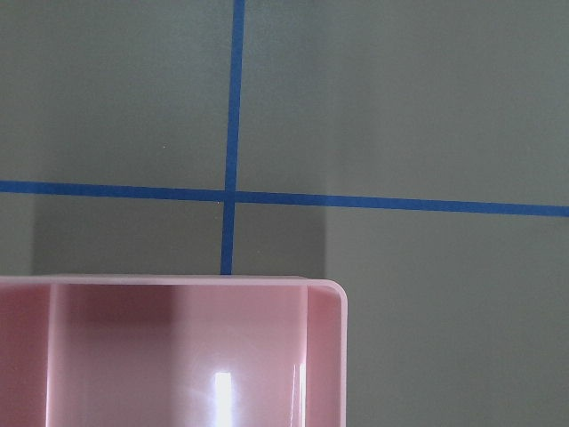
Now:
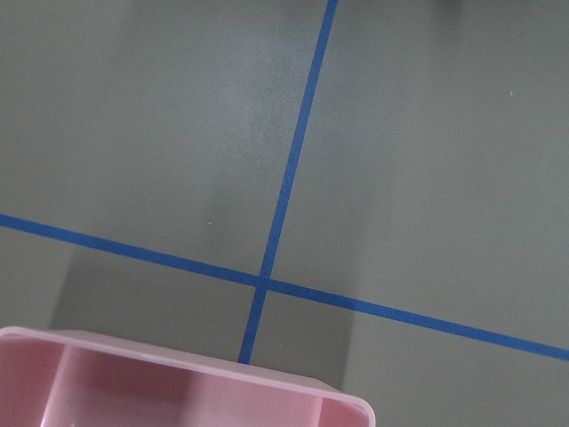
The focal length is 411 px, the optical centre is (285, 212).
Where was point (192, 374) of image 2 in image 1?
[179, 293]
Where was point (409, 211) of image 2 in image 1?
[365, 96]
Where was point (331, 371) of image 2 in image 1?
[311, 266]
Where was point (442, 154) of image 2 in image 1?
[392, 29]
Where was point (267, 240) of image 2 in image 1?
[225, 154]
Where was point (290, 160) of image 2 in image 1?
[233, 66]
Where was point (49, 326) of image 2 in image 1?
[31, 274]
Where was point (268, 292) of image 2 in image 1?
[237, 204]
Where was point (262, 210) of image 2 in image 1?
[215, 124]
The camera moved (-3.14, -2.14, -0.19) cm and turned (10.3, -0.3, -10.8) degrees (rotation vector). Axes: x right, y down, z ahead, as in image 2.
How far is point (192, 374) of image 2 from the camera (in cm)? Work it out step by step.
Match in image 1: (179, 293)
Lens distortion: small
Corrected for the turn = (179, 293) rotated by (-10.3, 0.3, 10.8) degrees = (155, 350)
Parallax in x = 155 − 192 = -37 px
Pixels from centre = 155 − 285 = -130 px
Depth = (focal length × move right − pixels from centre × move ahead) / parallax = (411 × (-3.14) − (-130) × (-0.19)) / (-37) = (-1290.54 − 24.7) / (-37) = -1315.24 / (-37) = 35.5 cm
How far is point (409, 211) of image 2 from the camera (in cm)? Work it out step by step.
Match in image 1: (365, 96)
Lens distortion: small
Corrected for the turn = (365, 96) rotated by (-10.3, 0.3, 10.8) degrees = (378, 189)
Parallax in x = 378 − 409 = -31 px
Pixels from centre = 378 − 285 = 93 px
Depth = (focal length × move right − pixels from centre × move ahead) / parallax = (411 × (-3.14) − 93 × (-0.19)) / (-31) = (-1290.54 − (-17.67)) / (-31) = -1272.87 / (-31) = 41.1 cm
